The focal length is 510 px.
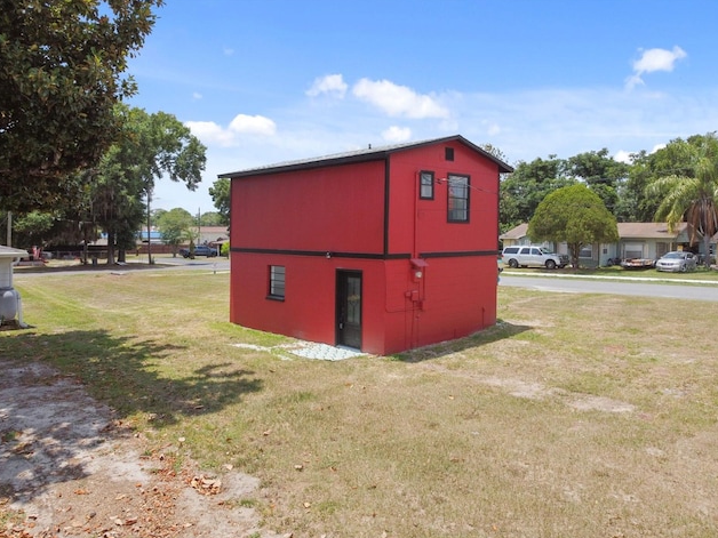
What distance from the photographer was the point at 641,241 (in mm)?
39105

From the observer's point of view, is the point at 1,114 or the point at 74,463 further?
the point at 1,114

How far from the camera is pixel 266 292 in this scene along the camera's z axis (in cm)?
1415

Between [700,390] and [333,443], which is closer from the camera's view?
[333,443]

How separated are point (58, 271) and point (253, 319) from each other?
30.1 m

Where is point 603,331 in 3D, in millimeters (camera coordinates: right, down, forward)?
(6595, 1698, 13732)

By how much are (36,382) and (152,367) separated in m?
1.92

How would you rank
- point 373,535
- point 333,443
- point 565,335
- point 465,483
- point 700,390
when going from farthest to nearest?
point 565,335, point 700,390, point 333,443, point 465,483, point 373,535

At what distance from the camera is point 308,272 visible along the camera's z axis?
12.8m

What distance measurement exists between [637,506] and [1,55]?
397 inches

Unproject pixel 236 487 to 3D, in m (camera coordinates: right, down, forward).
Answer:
(-1.24, 2.21, 5.14)

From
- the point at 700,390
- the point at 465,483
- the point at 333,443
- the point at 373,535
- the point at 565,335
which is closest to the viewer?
the point at 373,535

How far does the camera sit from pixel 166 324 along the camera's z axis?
49.2 ft

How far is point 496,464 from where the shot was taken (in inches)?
223

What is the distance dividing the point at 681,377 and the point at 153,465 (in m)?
8.96

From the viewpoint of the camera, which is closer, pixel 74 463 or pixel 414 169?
pixel 74 463

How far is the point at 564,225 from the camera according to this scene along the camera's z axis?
3446 cm

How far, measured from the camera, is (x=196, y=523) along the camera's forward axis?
4.47 m

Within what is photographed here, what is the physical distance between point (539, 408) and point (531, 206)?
165ft

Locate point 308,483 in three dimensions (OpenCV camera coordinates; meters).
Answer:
(-0.52, 2.20, 5.20)

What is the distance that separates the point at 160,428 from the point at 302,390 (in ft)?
8.04

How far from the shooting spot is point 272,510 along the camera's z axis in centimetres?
469

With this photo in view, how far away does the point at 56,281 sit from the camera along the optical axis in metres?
29.8
